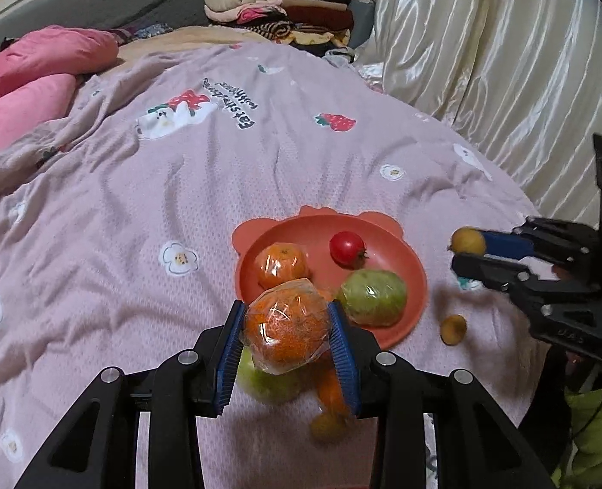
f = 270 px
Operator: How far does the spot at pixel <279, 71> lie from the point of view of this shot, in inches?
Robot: 20.6 in
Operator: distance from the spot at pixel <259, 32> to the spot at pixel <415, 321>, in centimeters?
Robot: 158.8 cm
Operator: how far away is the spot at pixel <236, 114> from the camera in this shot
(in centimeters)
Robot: 36.2 cm
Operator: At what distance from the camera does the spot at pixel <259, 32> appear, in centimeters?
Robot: 112.2 cm
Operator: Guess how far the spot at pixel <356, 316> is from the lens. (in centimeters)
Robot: 18.5 cm
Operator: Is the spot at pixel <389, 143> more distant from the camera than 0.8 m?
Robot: No
